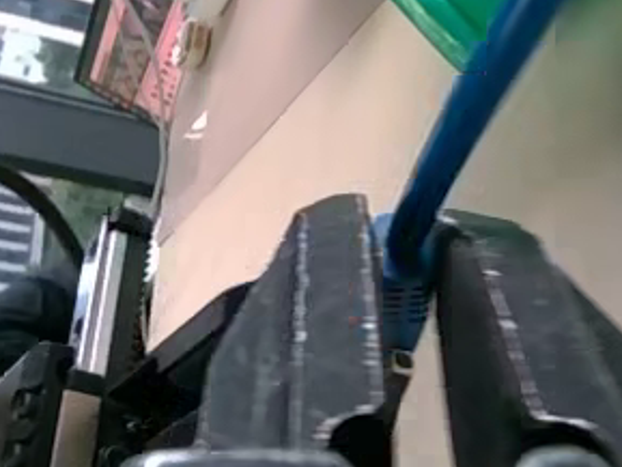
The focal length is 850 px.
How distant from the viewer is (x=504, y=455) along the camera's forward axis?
6.3 centimetres

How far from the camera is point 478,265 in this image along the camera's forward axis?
78 mm

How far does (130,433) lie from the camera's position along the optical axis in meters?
0.171

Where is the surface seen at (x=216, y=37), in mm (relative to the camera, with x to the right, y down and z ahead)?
(-86, -179, 773)

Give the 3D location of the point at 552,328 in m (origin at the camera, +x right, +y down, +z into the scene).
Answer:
(0.020, 0.008, 0.070)

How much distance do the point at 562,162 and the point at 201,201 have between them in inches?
20.54

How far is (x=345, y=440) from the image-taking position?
0.062 m

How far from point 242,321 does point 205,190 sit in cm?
66.4

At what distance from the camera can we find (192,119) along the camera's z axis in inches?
31.89

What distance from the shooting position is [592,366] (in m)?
0.066

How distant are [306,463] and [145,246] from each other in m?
0.162

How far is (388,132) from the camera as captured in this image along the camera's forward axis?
371 millimetres

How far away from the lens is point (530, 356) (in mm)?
67

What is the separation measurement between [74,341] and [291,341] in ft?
0.434

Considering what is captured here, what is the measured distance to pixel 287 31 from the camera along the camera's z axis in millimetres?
571

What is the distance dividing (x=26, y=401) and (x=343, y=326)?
0.120 meters

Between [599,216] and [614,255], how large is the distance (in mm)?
13

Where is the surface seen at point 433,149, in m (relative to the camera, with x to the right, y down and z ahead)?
(0.012, -0.008, 0.081)
